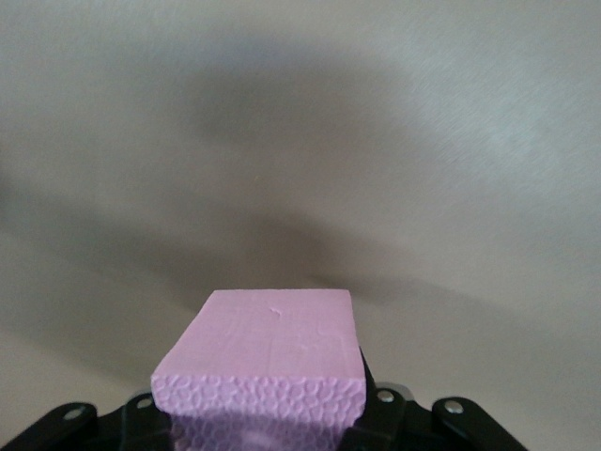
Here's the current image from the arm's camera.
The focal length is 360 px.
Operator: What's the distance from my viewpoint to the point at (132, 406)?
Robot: 0.109 meters.
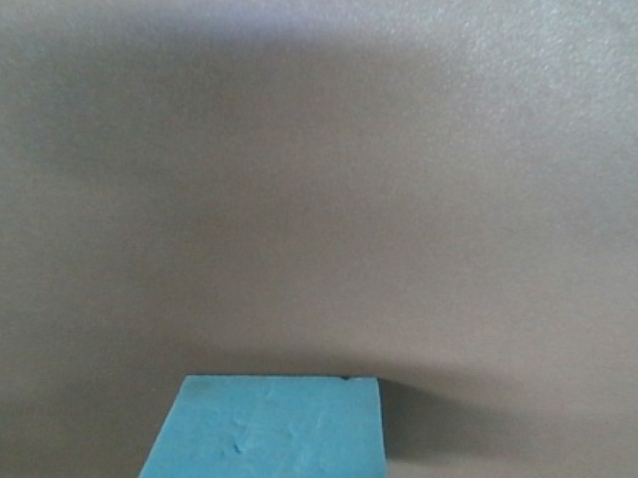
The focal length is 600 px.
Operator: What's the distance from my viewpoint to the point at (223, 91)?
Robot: 0.156 meters.
